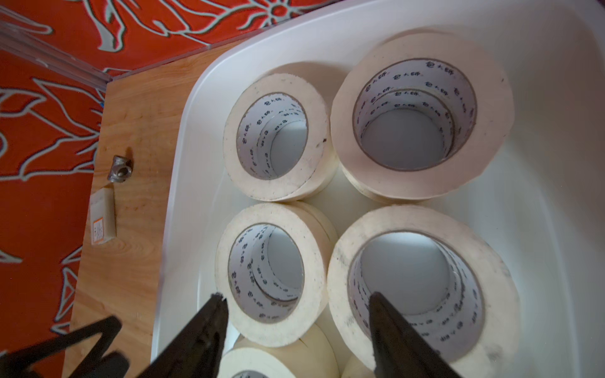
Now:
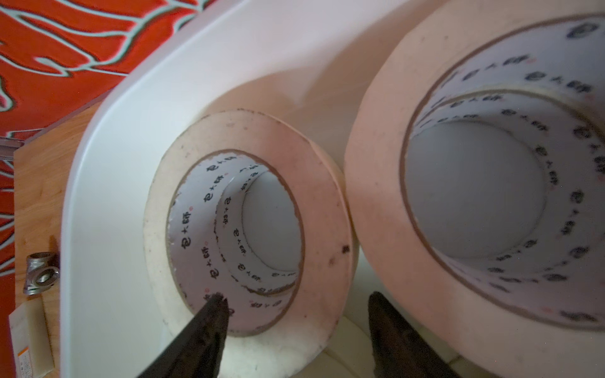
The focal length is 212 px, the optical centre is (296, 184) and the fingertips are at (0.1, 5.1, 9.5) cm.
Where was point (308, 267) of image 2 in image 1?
[307, 148]
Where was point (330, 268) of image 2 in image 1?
[316, 148]
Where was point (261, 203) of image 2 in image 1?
[282, 143]
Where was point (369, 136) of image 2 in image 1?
[344, 94]
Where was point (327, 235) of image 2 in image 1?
[318, 134]
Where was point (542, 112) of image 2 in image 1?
[436, 104]
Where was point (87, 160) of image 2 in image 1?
[199, 90]
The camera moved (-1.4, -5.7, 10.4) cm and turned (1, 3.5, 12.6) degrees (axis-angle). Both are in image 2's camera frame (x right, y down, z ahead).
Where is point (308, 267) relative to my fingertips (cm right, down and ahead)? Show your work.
Match in image 1: (307, 148)
Lens distortion: small, but non-square pixels can throw off triangulation
Depth by eye ≈ 8.7 cm
Right of the camera ≈ 0.5 cm
Down from the camera ≈ 3.2 cm
From the fingertips = (right, down, depth) - fingertips = (0.5, 3.2, 8.7) - (0.1, 5.1, 9.5) = (0.4, -1.9, -0.8) cm
Would closing now pinch that exact spot? no
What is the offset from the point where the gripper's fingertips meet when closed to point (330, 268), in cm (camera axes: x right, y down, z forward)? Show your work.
Match in image 1: (316, 148)
Lens distortion: small, but non-square pixels can throw off triangulation
Depth by eye ≈ 8.3 cm
Right of the camera ≈ 1.3 cm
Down from the camera ≈ 3.1 cm
From the fingertips = (right, down, depth) - fingertips = (1.3, 3.1, 8.3) - (0.1, 5.1, 9.5) = (1.2, -2.0, -1.2) cm
Would closing now pinch that exact spot? no
